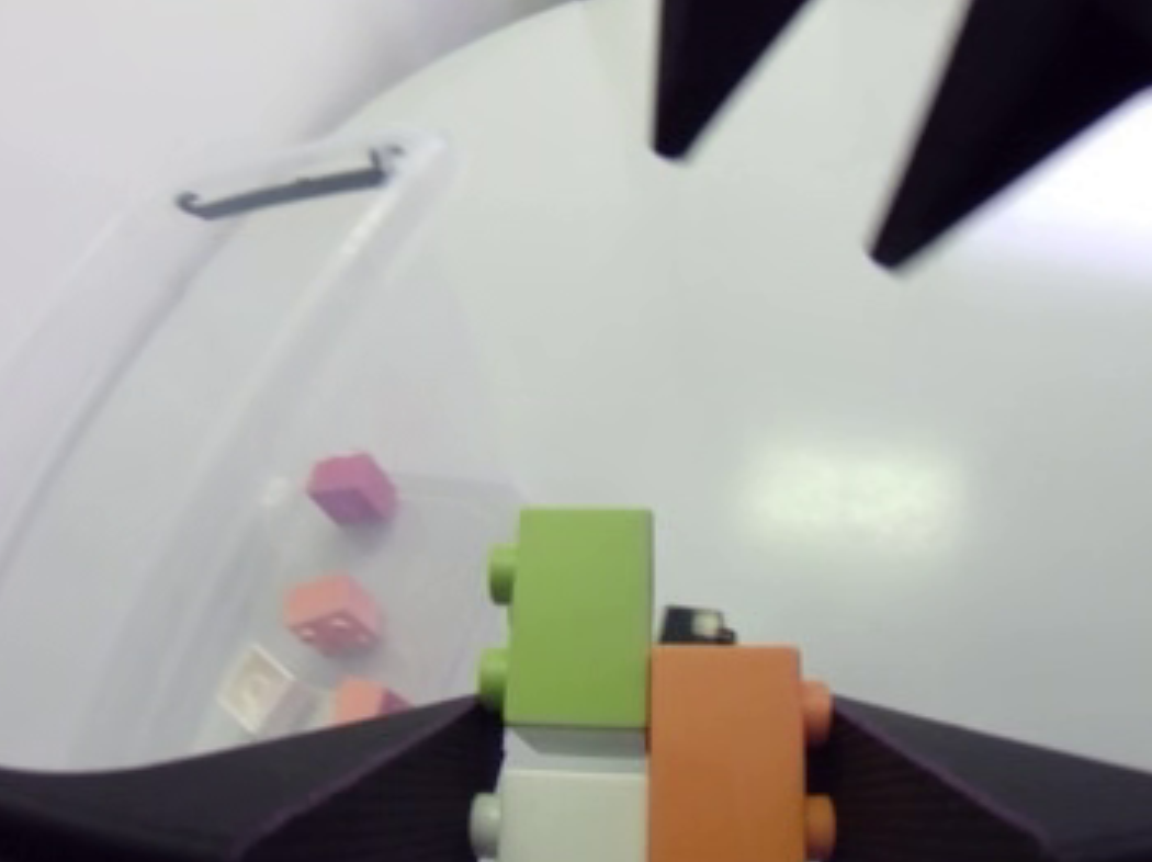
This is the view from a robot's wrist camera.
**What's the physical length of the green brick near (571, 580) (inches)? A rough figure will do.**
1 inch end to end.

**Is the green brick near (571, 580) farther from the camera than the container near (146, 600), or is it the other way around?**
The container is deeper.

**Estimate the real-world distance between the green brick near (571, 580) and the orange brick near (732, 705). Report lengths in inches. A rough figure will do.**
About 1 inch.

